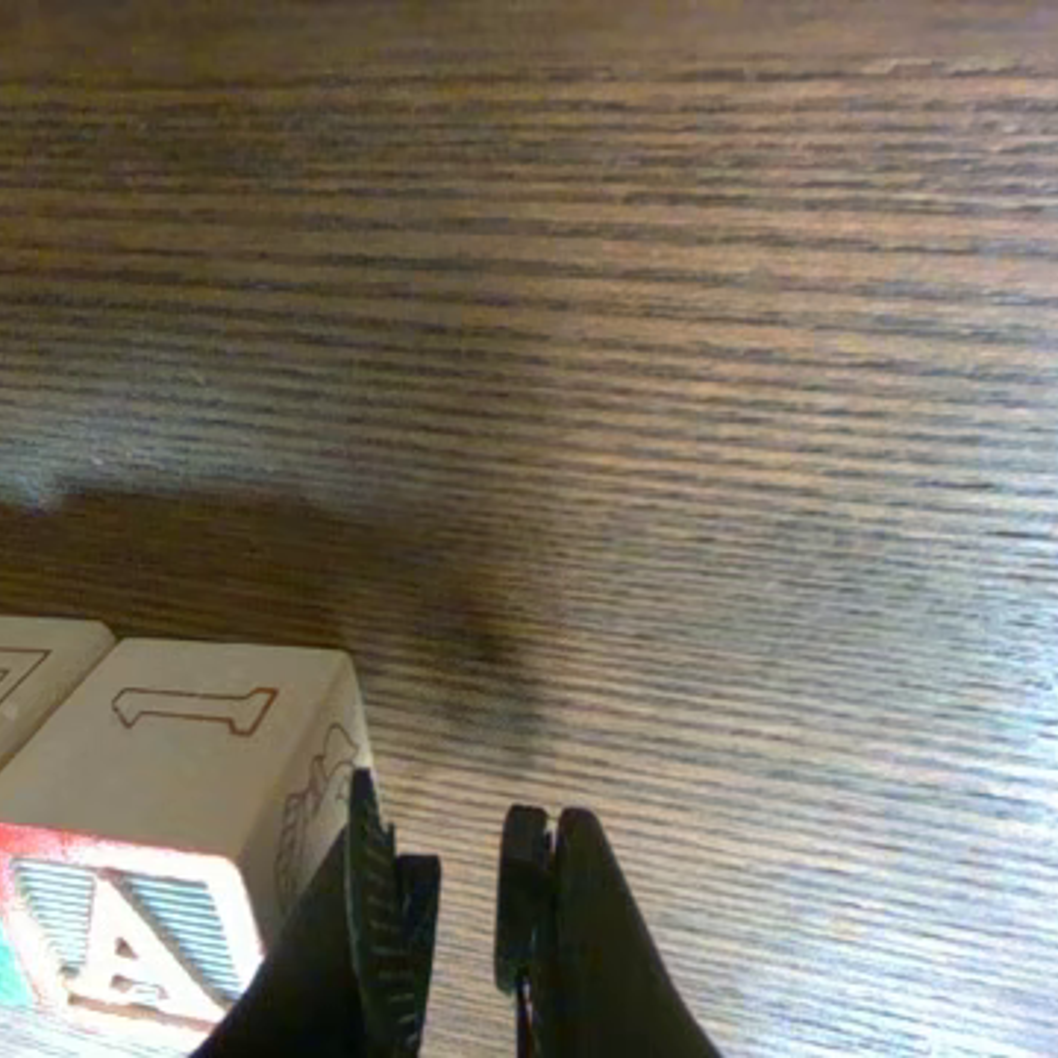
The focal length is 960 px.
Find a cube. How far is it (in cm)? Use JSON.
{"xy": [157, 821], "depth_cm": 8.6}
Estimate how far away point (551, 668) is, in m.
0.100
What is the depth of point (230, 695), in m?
0.101
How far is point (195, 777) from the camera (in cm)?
9.0
